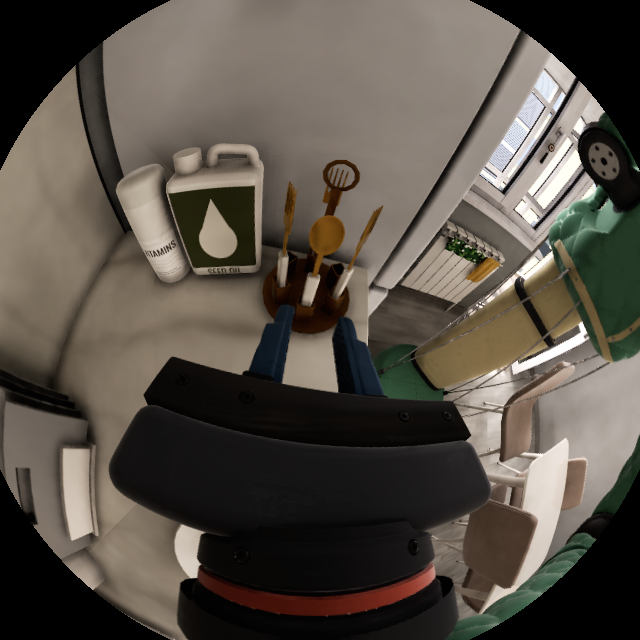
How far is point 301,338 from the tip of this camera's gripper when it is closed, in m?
0.174

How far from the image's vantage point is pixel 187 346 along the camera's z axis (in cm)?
27.7

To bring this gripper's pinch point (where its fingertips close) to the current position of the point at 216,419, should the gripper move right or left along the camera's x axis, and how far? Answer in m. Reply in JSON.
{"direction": "left", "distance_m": 0.022}

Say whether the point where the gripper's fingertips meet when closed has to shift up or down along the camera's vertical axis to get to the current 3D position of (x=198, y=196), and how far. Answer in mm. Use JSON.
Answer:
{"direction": "up", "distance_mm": 150}

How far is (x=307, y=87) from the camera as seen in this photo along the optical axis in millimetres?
151

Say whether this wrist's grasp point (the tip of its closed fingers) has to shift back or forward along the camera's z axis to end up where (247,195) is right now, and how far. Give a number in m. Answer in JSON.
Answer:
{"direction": "forward", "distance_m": 0.061}

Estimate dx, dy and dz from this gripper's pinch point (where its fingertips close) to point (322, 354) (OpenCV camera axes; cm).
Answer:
(0.8, 5.0, 16.6)

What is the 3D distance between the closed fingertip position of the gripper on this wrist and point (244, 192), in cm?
18.3

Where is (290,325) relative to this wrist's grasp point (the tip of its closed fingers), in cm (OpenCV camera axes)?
(-1.3, 0.1, -3.0)

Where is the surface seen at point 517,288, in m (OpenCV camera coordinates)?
(0.662, -0.106, 0.491)

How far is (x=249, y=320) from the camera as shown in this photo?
318 mm

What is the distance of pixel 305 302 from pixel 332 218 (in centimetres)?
13.8

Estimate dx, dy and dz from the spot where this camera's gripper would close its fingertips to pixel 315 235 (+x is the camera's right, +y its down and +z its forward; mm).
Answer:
(0, -81, 36)

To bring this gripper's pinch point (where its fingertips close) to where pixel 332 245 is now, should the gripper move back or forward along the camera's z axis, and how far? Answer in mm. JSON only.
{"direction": "forward", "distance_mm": 45}

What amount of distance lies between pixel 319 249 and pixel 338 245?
0.020 m

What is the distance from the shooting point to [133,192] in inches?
5.89

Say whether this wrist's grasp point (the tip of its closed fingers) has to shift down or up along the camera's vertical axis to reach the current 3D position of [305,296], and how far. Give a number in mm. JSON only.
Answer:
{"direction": "up", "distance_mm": 33}

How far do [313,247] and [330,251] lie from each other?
0.017m

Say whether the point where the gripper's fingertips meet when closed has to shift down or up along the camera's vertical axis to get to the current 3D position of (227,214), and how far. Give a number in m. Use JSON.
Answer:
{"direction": "up", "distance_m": 0.137}

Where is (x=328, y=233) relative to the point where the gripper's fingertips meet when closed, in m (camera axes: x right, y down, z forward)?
(0.012, -0.083, 0.035)
